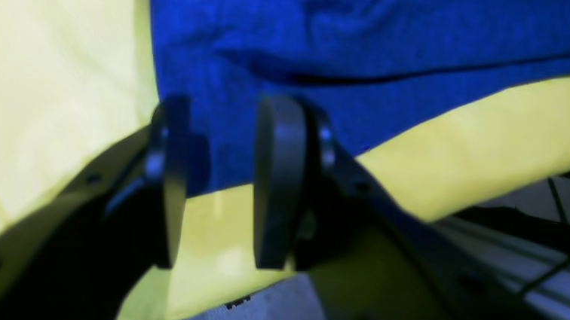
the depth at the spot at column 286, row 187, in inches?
3.6
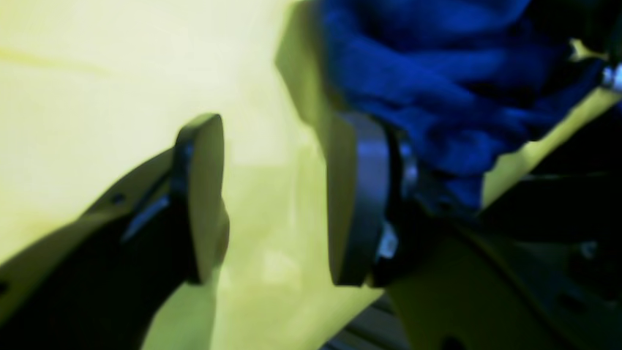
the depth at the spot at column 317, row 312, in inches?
8.0
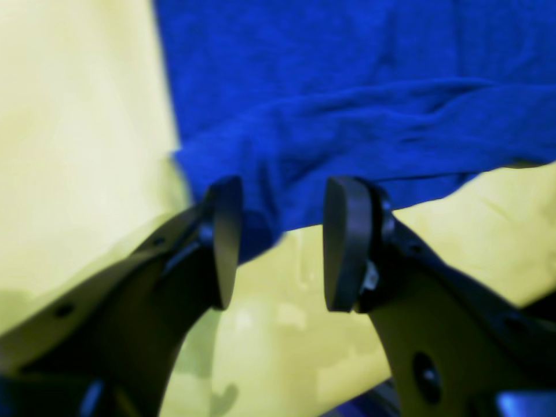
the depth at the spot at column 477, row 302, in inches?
2.4
